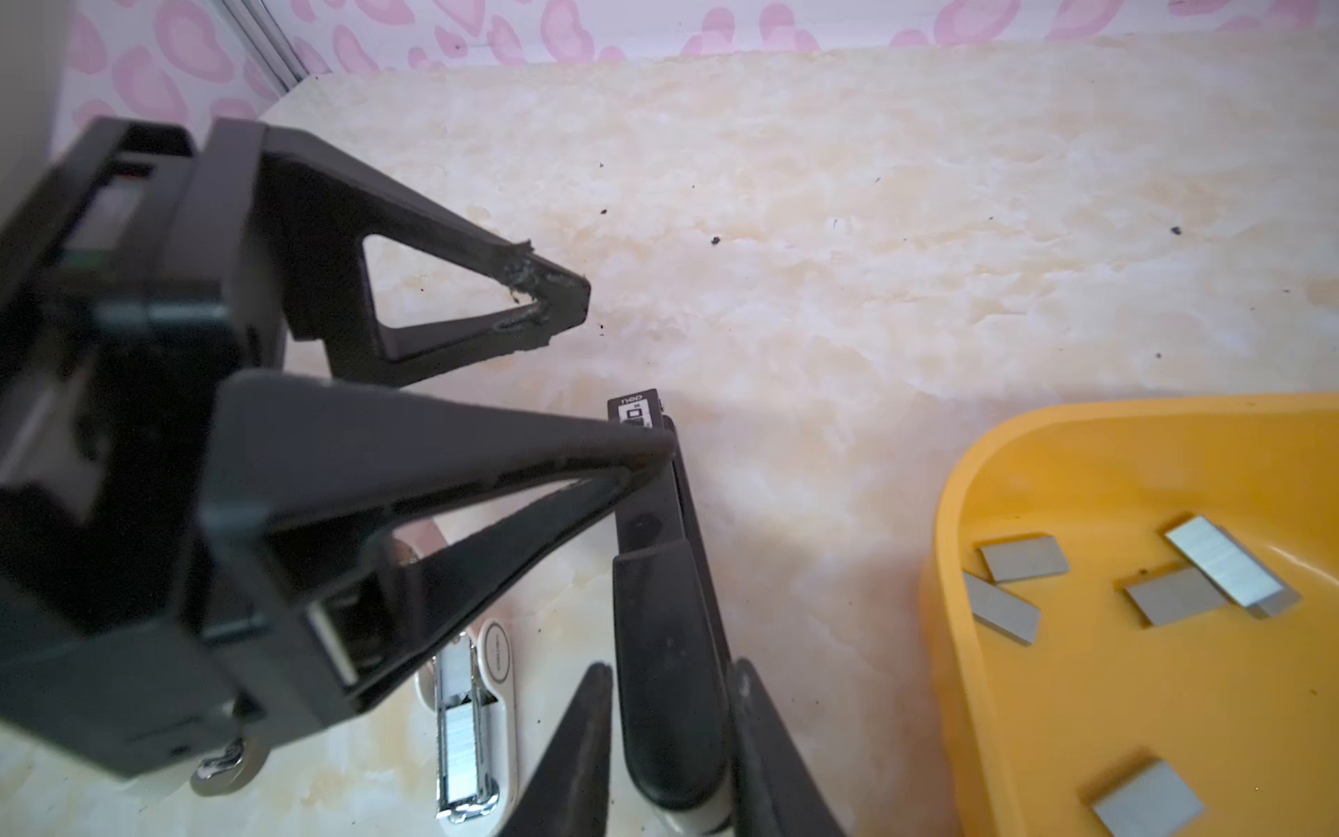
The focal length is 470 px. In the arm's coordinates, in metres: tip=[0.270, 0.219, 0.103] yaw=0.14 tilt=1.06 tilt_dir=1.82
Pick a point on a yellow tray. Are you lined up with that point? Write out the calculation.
Yellow tray: pixel (1211, 692)
Where the gripper would land if lowered straight down: (685, 701)
Error right in the image ~ 0.162 m
Error up in the image ~ 0.003 m
Image right, in the arm's axes = (cos(yaw), sin(yaw)) = (cos(0.14), sin(0.14)) = (0.990, 0.140)
Image up, in the arm's axes = (-sin(yaw), cos(yaw)) = (-0.140, 0.990)
Move = error right * image right + error up * image up = 0.162 * (0.990, 0.140) + 0.003 * (-0.140, 0.990) = (0.160, 0.026) m
Target = tip + move = (0.270, 0.219) + (0.160, 0.026) = (0.430, 0.245) m
Distance to move = sqrt(0.160**2 + 0.026**2) = 0.162 m
Lined up (within 0.02 m)? 0.162 >= 0.02, so no
